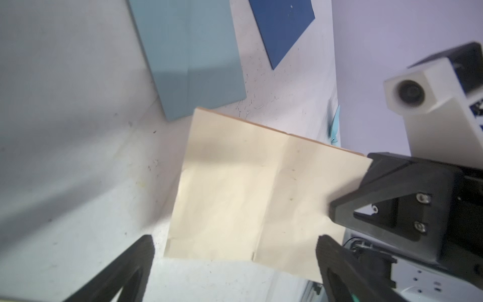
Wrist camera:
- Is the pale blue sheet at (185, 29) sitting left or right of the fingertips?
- Left.
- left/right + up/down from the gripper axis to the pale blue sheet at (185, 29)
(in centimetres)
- Left by 4.7cm and up by 10.9cm.
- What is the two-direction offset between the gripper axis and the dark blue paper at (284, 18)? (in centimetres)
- Right by 7.8cm and up by 14.2cm.
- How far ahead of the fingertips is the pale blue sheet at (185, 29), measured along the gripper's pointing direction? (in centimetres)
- 12.0cm.
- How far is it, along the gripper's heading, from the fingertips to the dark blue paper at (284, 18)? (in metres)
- 0.278m.
